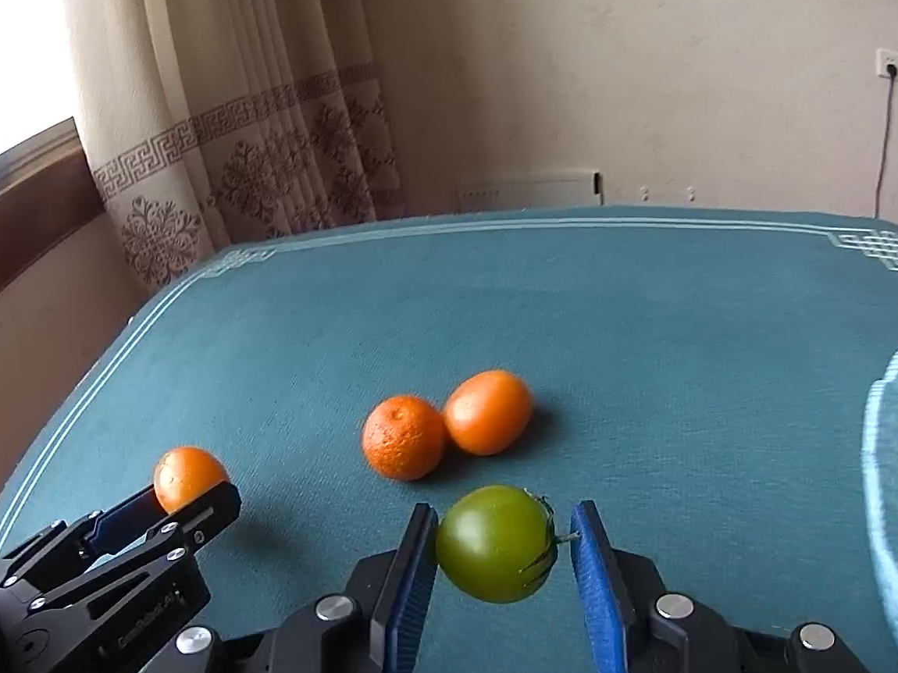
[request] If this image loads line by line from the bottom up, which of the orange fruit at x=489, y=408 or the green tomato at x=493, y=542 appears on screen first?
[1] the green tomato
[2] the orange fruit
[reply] 1
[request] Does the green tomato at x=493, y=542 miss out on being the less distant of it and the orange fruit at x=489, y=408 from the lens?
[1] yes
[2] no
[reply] 2
